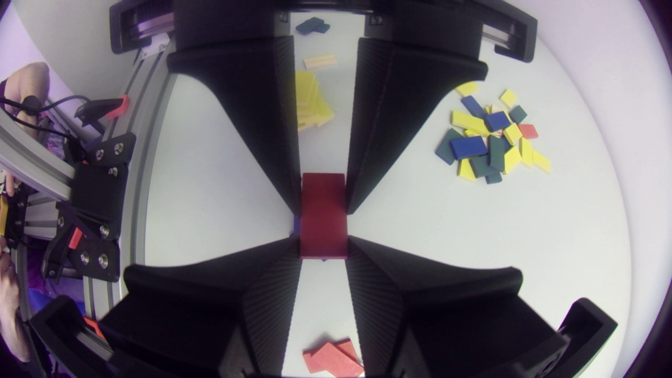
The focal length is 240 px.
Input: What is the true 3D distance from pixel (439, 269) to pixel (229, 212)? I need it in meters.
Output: About 0.192 m apart.
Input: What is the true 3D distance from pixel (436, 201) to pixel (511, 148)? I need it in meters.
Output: About 0.132 m apart.
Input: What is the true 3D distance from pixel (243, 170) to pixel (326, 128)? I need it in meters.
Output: About 0.093 m apart.
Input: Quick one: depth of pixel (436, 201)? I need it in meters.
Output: I'd say 0.213 m.
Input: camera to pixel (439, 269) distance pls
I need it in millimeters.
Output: 63 mm or so.
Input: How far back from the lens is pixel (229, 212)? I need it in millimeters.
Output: Its depth is about 209 mm.
